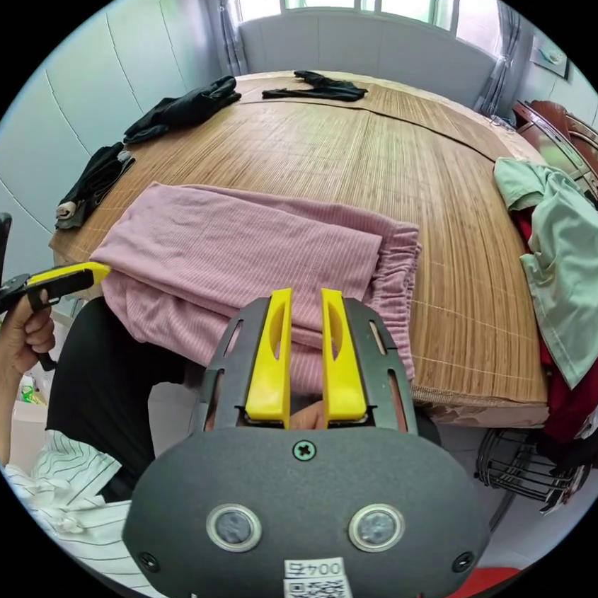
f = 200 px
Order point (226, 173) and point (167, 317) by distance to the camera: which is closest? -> Point (167, 317), I think.
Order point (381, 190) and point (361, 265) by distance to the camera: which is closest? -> Point (361, 265), I think.
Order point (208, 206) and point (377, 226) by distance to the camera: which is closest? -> Point (377, 226), I think.
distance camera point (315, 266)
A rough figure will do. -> It's roughly 26 cm from the lens.
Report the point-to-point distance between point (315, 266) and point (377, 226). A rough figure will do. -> They're about 11 cm apart.
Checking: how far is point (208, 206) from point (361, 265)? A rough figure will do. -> It comes to 30 cm.
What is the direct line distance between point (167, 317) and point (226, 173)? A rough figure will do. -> About 37 cm, straight-line.
